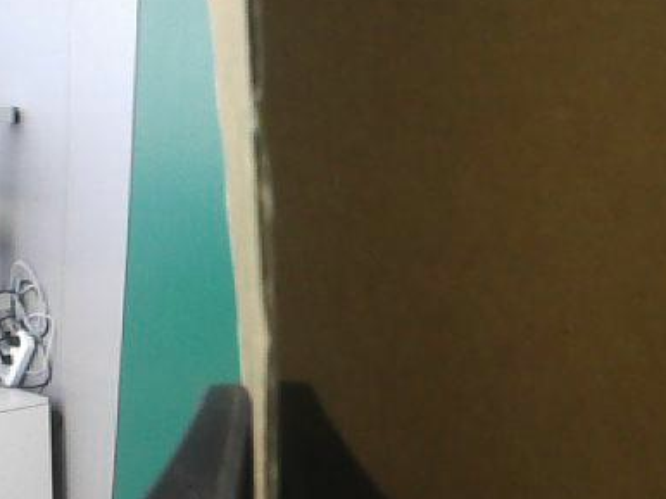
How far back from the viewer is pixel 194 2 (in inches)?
18.54

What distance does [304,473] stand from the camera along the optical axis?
3.60 inches

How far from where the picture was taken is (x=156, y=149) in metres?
0.509

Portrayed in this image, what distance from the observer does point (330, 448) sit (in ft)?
0.319

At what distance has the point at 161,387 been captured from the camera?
52.5 centimetres

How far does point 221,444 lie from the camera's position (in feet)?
0.318

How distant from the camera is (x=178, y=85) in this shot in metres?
0.489
